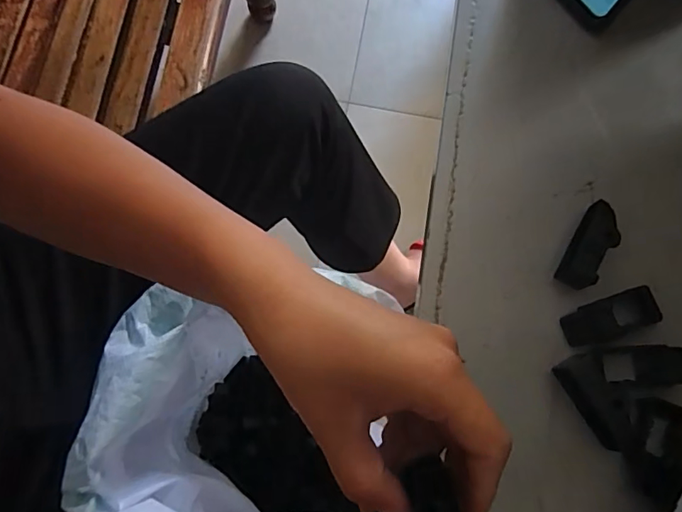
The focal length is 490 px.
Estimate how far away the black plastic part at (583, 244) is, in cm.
28.1
